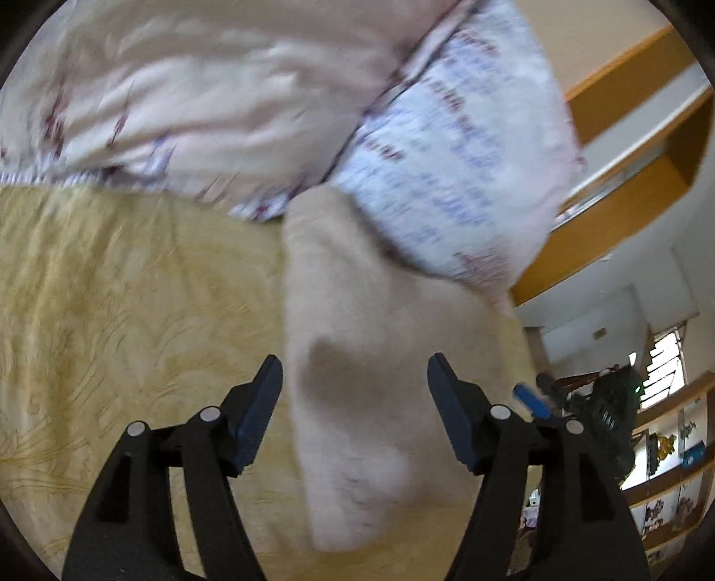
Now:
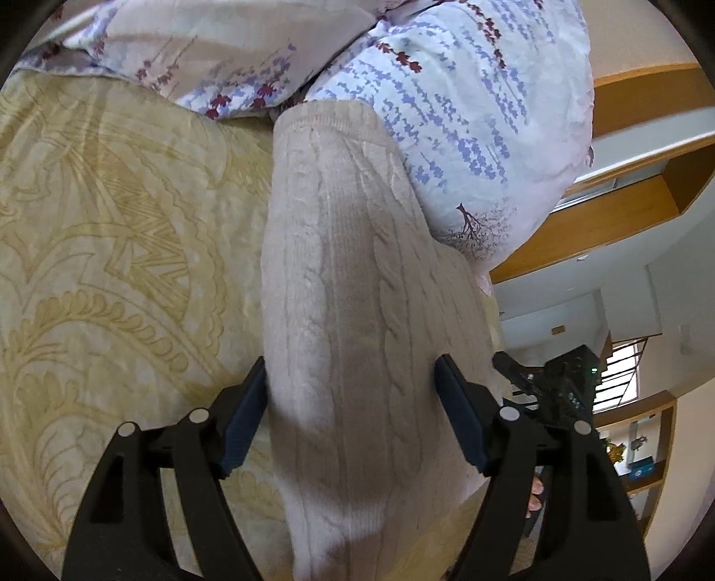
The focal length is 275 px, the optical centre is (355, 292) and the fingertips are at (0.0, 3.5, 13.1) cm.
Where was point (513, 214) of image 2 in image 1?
[507, 247]
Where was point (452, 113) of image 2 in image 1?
[435, 184]
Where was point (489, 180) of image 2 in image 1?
[477, 227]
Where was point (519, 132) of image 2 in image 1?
[496, 179]
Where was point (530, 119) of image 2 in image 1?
[504, 164]
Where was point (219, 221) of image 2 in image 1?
[279, 297]
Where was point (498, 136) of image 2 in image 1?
[478, 191]
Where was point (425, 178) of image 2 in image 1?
[421, 240]
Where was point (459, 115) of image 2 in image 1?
[441, 184]
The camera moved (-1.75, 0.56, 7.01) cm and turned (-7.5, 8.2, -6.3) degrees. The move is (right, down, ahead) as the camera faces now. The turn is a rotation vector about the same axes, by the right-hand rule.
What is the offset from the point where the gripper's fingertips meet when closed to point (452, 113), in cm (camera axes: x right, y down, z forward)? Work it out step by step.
Same point in image 1: (435, 184)
Lens distortion: too large to triangulate
Depth by eye ≈ 16.0 cm
Right of the camera ≈ 7.0 cm
Down from the camera ≈ -13.0 cm
Offset = (right, down, depth) - fingertips = (7.0, -13.0, 16.0) - (0.0, 3.5, 13.1) = (7.0, -16.5, 2.9) cm
Would closing now pinch that exact spot? no
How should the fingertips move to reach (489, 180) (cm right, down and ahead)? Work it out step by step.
Same point in image 1: (477, 227)
Lens distortion: too large to triangulate
Depth by eye ≈ 21.4 cm
Right of the camera ≈ 12.2 cm
Down from the camera ≈ -10.1 cm
Offset = (right, down, depth) - fingertips = (12.2, -10.1, 21.4) - (0.0, 3.5, 13.1) = (12.2, -13.6, 8.3) cm
Would closing now pinch that exact spot? no
